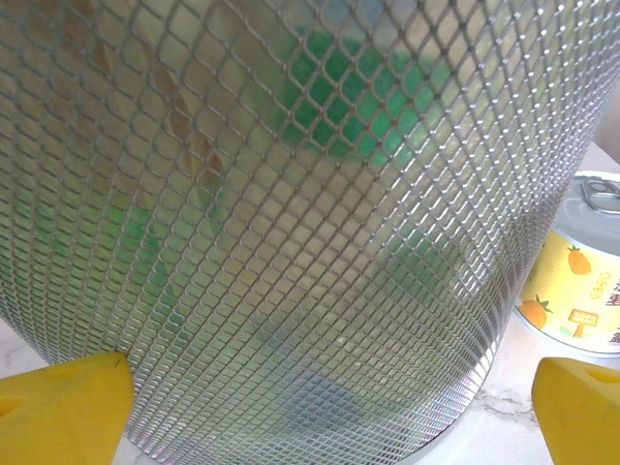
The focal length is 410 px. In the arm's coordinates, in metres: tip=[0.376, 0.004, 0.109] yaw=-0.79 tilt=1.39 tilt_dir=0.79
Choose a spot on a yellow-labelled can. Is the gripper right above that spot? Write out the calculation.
Yellow-labelled can: at (591, 293)
Spot straight below the gripper: (333, 377)
Gap right in the image ≈ 0.113 m
Gap up in the image ≈ 0.075 m
Image right, in the arm's axes = (cos(yaw), sin(yaw)) = (cos(-0.79), sin(-0.79)) = (0.704, -0.710)
Image up, in the arm's axes = (-sin(yaw), cos(yaw)) = (0.710, 0.704)
Move = gap right * image right + gap up * image up = 0.113 * (0.704, -0.710) + 0.075 * (0.710, 0.704) = (0.133, -0.027) m
Target = tip + move = (0.376, 0.004) + (0.133, -0.027) = (0.509, -0.023) m
Distance to move = sqrt(0.133^2 + (-0.027)^2) = 0.136 m
Lined up (within 0.02 m)? 0.136 >= 0.02, so no
